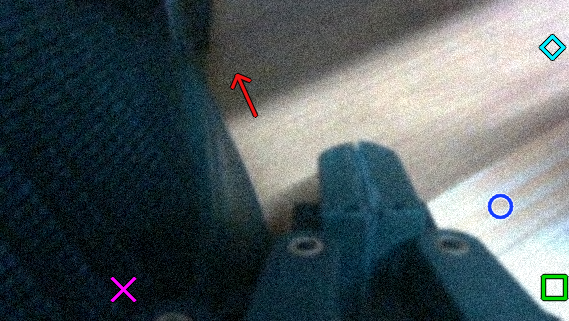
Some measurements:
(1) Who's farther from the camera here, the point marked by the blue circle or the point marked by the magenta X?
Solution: point marked by the blue circle
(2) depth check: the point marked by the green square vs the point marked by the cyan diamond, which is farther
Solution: point marked by the cyan diamond
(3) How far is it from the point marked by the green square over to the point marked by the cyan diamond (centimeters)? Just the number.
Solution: 8.8
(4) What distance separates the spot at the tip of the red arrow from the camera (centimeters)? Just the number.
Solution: 15.2
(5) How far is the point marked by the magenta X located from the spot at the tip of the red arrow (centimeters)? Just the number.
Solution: 9.6
